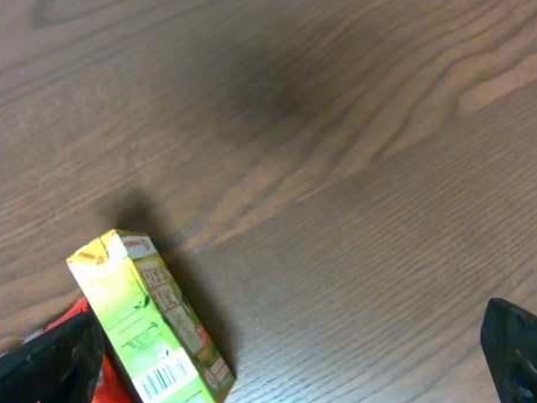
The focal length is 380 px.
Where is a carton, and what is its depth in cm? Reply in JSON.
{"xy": [181, 376], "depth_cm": 22.8}
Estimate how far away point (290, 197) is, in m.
0.298
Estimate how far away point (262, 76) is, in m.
0.316
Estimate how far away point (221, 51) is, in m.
0.322
